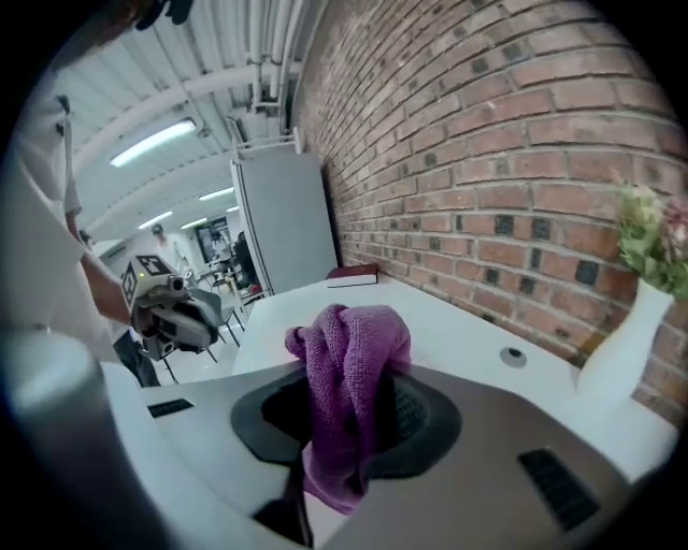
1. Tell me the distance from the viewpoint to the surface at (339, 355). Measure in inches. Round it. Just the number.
3
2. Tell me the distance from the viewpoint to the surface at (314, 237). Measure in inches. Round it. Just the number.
44
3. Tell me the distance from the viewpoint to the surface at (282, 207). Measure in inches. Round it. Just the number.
38
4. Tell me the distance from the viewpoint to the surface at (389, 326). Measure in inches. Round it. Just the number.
4
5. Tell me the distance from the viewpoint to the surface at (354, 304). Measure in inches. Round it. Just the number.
22
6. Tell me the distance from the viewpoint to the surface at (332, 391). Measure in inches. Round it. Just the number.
3
